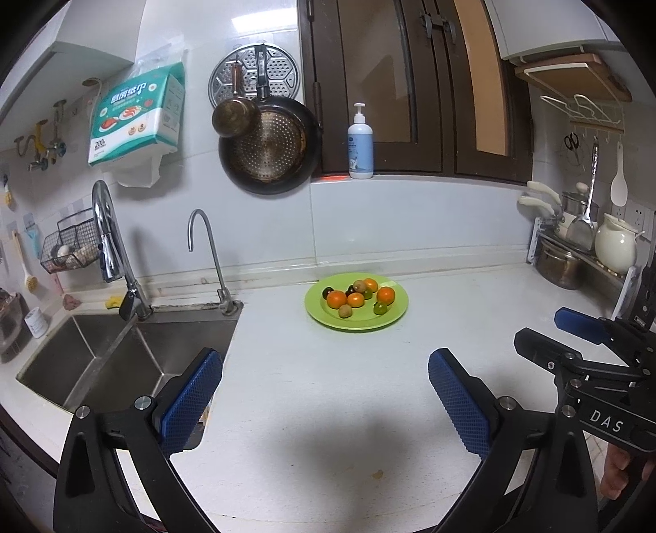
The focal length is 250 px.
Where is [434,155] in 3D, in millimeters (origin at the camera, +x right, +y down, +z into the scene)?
(297, -337, 579)

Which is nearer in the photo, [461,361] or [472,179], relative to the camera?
[461,361]

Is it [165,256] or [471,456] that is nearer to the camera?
[471,456]

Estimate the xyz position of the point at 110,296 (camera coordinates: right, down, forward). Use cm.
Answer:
(-71.1, 5.8, 60.4)

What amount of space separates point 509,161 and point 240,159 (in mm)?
788

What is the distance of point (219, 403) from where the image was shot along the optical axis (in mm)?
319

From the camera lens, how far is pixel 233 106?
36.3 cm

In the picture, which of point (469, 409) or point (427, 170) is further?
point (427, 170)

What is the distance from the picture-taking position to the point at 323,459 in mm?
243

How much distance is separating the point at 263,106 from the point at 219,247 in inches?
13.98

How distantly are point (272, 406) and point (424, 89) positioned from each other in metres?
0.780

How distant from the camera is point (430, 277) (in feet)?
2.044

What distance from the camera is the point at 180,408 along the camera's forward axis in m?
0.069

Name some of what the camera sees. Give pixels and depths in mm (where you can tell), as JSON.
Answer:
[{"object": "pan", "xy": [269, 152], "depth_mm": 460}, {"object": "steel double sink", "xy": [123, 357], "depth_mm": 465}, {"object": "soap bottle", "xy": [361, 144], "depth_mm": 507}, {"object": "white jug", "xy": [615, 250]}, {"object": "lime-green plate", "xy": [361, 326], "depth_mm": 443}]

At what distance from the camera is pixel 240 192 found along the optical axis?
536 mm

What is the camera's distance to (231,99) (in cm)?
35.9

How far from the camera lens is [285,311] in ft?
1.741

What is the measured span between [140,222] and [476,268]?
970 millimetres
